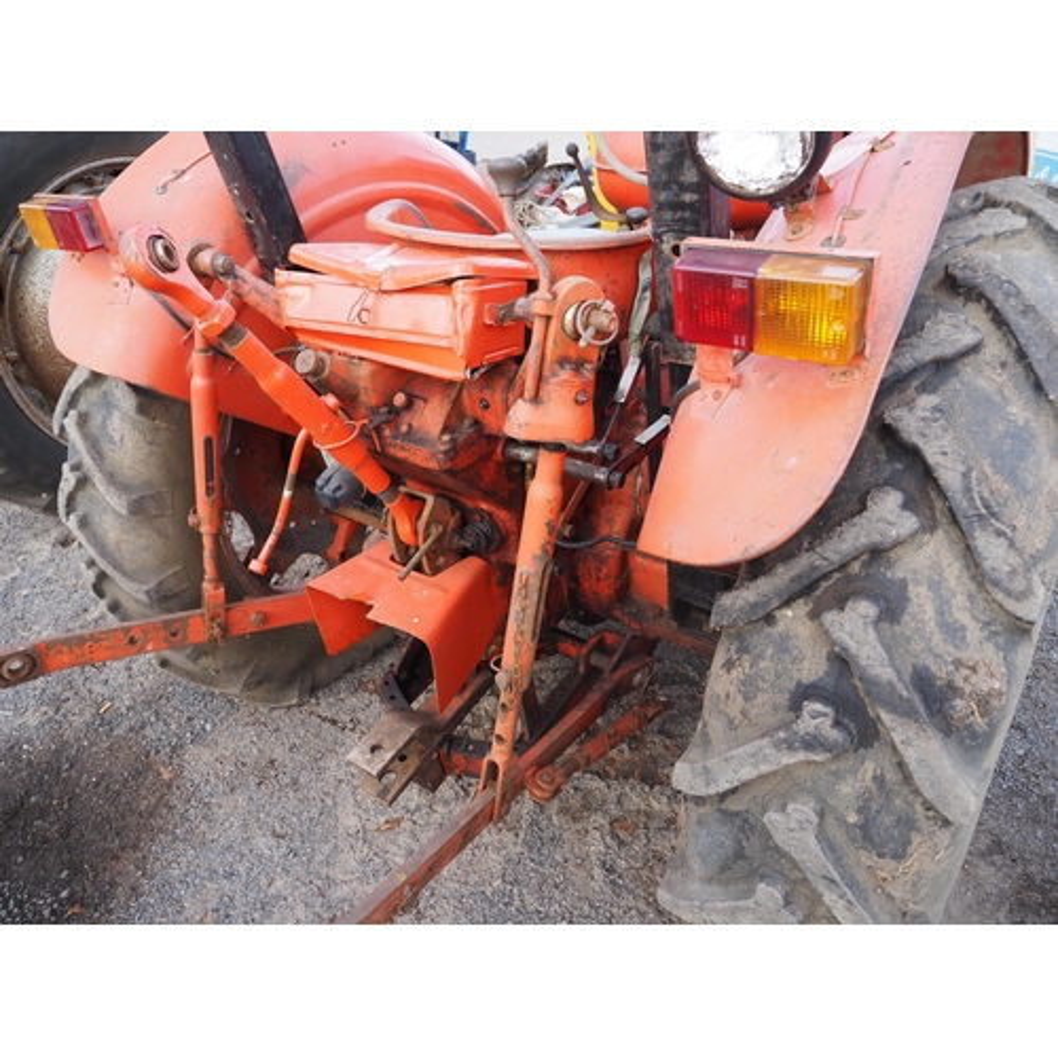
The distance from the camera to the chrome headlight at pixel (760, 161) is 1.35m.
The distance from the camera to the orange rear fender at pixel (212, 219) is 1.88m.
The distance from the camera to the tail light assembly at pixel (773, 301) is 1.30m.
